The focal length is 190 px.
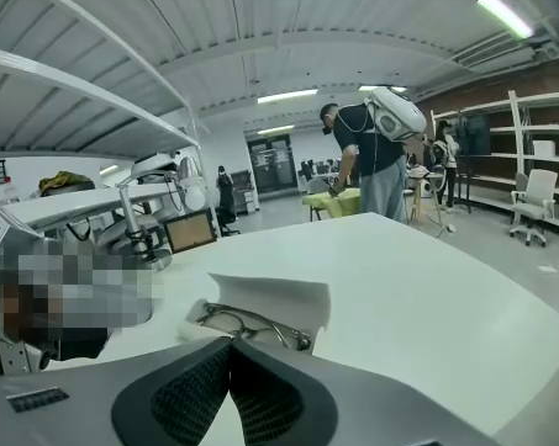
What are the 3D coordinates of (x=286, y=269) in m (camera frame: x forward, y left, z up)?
(0.345, -0.015, -0.086)

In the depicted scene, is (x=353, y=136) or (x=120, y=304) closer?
(x=120, y=304)

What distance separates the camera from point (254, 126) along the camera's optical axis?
4721 mm

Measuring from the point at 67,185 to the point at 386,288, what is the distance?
1142 millimetres

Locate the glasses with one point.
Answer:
(251, 323)

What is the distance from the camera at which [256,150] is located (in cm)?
478.9

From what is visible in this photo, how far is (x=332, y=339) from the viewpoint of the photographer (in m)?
0.177

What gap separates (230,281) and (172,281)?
0.661 ft

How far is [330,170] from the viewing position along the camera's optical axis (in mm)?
5367

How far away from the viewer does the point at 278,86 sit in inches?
143.44

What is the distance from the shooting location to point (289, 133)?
5061 mm

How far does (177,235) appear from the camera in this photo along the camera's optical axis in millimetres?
510

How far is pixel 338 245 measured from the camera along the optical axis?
0.419m

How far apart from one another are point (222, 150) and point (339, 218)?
455.1 cm

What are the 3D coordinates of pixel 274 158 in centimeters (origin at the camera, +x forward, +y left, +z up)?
(492.9, 9.4, 172.7)

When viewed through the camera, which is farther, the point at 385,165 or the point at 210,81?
the point at 210,81

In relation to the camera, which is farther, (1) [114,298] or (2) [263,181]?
(2) [263,181]

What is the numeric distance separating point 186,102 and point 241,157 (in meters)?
3.081
